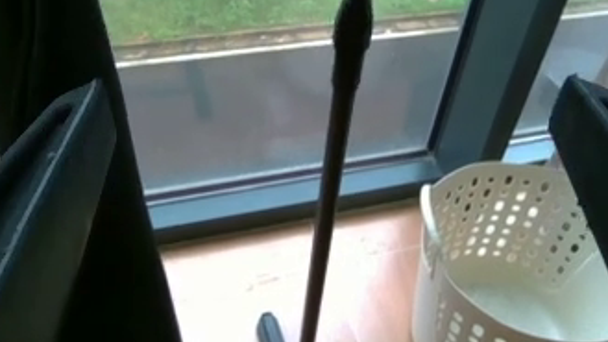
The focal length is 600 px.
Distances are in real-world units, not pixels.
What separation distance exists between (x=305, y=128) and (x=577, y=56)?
2.322 feet

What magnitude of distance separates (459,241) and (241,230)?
22.18 inches

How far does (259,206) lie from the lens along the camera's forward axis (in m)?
1.552

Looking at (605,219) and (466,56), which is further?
(466,56)

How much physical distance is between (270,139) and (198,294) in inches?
16.57

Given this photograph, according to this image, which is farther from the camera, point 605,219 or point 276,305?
point 276,305

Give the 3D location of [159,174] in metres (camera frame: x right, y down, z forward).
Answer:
(-0.367, 0.007, 1.536)

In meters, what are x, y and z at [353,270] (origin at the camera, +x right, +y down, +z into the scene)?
(0.118, 0.236, 1.472)

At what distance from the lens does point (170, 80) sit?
134.0cm

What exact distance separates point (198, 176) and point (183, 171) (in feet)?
0.142

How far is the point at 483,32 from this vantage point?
54.90 inches

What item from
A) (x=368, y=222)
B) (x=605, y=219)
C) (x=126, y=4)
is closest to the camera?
(x=605, y=219)

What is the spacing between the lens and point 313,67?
55.75 inches

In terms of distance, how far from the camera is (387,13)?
53.15 inches

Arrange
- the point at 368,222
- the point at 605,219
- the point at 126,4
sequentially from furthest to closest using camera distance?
the point at 368,222 > the point at 126,4 > the point at 605,219

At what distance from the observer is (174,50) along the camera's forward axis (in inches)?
50.28

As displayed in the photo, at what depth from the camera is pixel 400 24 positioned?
138.4cm

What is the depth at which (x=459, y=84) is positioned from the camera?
152.5cm

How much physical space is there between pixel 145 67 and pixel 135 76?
28mm

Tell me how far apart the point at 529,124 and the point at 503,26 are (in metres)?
0.393

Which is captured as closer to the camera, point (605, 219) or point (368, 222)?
point (605, 219)

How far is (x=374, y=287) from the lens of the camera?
1.439 metres

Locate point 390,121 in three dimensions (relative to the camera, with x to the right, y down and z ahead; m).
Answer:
(0.229, -0.135, 1.607)
